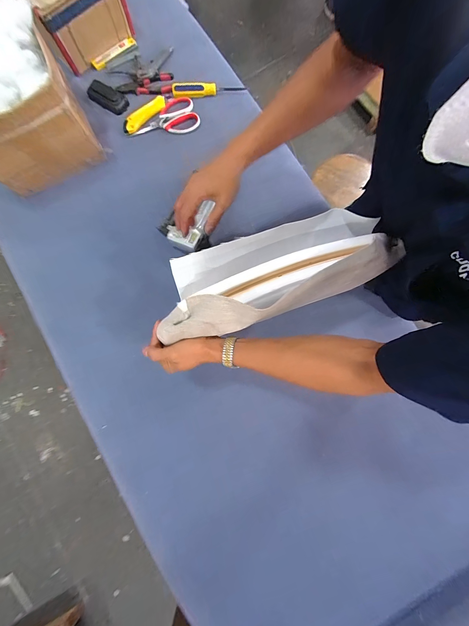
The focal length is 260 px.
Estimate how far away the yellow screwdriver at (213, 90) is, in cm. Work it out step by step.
Opposite edges: (171, 89), (246, 89)
Physical size parallel to the image plane: about 20.0 cm
Apparent size = 246 - 171 = 75 px
Depth = focal length * physical size / apparent size = 260 * 20.0 / 75 = 69.3 cm
